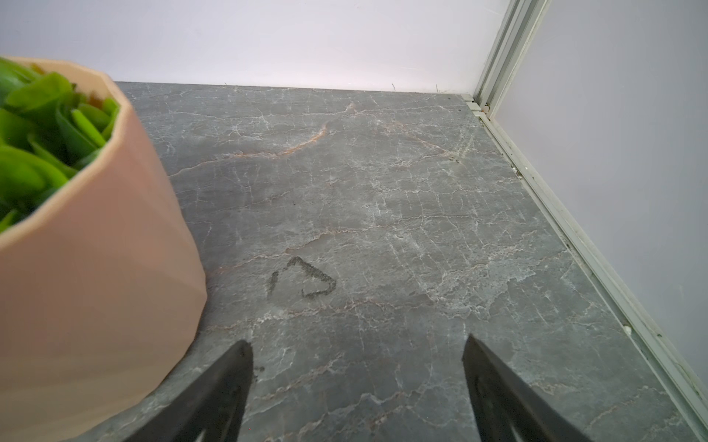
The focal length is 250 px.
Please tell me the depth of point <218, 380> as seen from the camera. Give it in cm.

7.6

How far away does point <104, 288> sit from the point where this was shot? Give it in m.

0.081

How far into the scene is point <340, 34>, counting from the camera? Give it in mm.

342

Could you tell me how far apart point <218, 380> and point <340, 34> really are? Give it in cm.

38.6

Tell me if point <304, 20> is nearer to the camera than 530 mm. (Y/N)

Y.

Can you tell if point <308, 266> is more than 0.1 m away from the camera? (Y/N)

Y.

